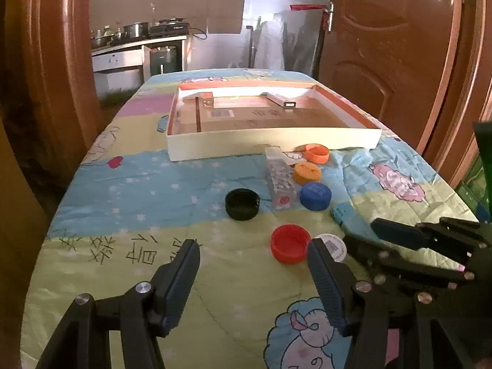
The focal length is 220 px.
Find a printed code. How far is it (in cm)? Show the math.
Position in the image: (216, 113)
Endpoints: (207, 113), (233, 113)
Span in pixels = 233 − 207 = 26 px
Real span ≈ 4.1 cm
Distance from the camera = focal length × real span / span in pixels = 220 × 4.1 / 26 = 34.7 cm
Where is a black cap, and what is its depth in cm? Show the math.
Position in the image: (242, 203)
Endpoints: (225, 204), (259, 204)
Span in pixels = 259 − 225 = 34 px
Real span ≈ 2.9 cm
Distance from the camera = focal length × real span / span in pixels = 220 × 2.9 / 34 = 18.8 cm
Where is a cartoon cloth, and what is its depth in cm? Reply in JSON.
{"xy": [254, 335], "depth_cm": 11.4}
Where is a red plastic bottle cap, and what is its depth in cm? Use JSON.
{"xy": [288, 243], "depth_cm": 16.3}
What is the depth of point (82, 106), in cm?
23.4
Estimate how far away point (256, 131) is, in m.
0.242
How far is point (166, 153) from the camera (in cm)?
25.2
